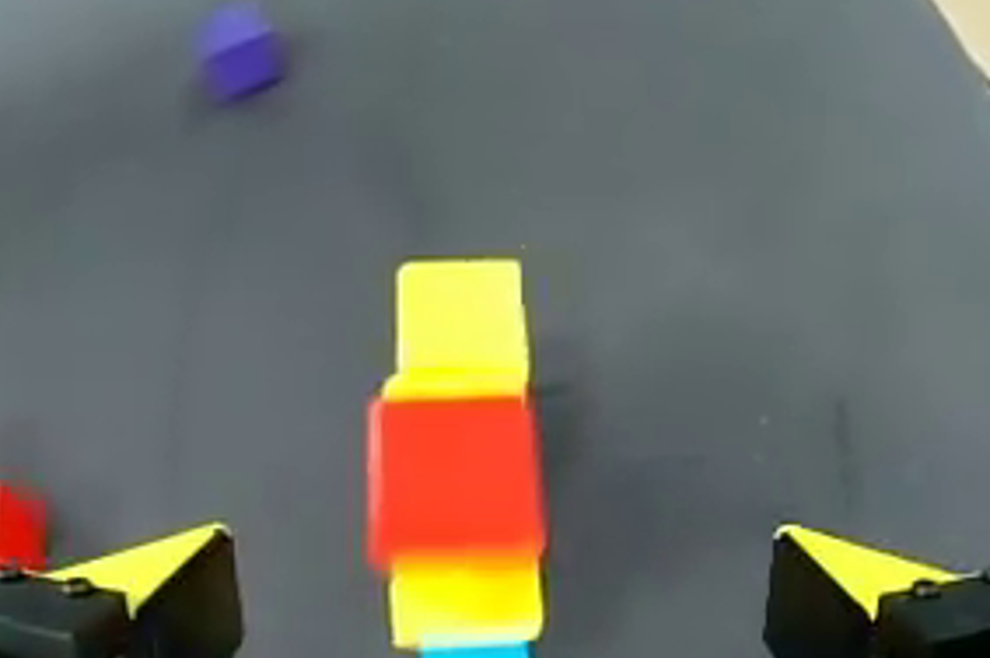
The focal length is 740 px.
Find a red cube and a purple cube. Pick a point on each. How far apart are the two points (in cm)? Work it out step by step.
Red cube: pixel (456, 488), depth ≈ 12.5 cm
Purple cube: pixel (239, 50), depth ≈ 31.0 cm
Offset in the image plane ≈ 18.6 cm
Depth offset = 31.0 - 12.5 = 18.5 cm
Straight-line distance = √(offset in the image plane² + depth offset²) = √(18.6² + 18.5²) = 26.2 cm
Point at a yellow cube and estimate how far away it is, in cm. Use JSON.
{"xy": [449, 603], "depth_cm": 14.2}
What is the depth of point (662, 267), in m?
0.294
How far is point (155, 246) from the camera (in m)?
0.282
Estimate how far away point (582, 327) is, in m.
0.277
